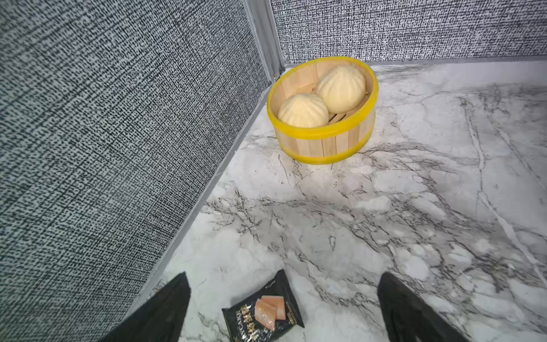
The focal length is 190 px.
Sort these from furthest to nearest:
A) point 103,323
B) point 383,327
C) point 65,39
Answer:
point 103,323, point 65,39, point 383,327

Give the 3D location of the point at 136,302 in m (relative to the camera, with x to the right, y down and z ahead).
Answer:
(-0.220, 0.183, 0.291)

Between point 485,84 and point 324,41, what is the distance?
0.29 meters

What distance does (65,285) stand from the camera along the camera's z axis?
0.24 metres

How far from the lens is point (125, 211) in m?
0.28

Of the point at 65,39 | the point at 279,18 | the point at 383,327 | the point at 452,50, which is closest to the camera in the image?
the point at 383,327

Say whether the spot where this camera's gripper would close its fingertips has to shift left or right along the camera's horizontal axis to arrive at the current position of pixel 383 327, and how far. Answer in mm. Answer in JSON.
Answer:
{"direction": "right", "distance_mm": 95}

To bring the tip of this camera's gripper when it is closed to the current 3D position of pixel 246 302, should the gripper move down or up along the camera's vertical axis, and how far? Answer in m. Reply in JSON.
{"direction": "down", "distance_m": 0.072}

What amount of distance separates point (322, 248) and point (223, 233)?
0.447 ft

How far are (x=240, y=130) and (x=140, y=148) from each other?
211 mm

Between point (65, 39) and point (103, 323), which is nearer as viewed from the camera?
point (65, 39)

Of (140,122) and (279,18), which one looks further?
(279,18)

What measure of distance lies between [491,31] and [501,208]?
11.63 inches

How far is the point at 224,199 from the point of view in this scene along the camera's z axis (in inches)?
11.71

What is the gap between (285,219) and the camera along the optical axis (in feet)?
0.83

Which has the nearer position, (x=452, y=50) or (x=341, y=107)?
(x=341, y=107)

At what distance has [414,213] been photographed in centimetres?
21.8

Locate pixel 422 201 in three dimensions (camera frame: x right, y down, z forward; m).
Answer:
(0.166, 0.029, 0.222)

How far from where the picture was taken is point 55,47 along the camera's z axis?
0.651 feet

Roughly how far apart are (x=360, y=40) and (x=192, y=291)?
1.656ft

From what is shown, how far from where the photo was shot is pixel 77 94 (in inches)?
8.58

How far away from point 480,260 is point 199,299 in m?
0.30

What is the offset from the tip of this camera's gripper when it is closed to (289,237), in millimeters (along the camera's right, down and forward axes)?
(13, 24, 145)

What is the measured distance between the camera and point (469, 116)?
10.31 inches

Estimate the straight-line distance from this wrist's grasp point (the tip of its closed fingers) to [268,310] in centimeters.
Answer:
11.8

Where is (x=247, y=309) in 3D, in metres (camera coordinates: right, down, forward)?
(-0.032, 0.127, 0.191)

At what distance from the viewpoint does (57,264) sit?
22.8 centimetres
